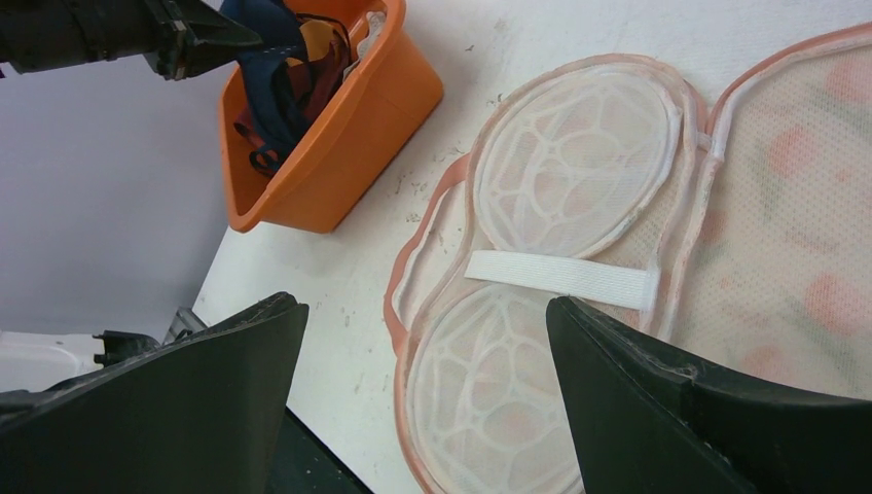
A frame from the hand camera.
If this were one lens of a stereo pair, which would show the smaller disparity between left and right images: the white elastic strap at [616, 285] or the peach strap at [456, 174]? The peach strap.
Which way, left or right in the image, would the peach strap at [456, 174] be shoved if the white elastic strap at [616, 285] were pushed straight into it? Left.
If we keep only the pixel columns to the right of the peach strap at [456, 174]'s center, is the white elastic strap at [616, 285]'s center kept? Yes.
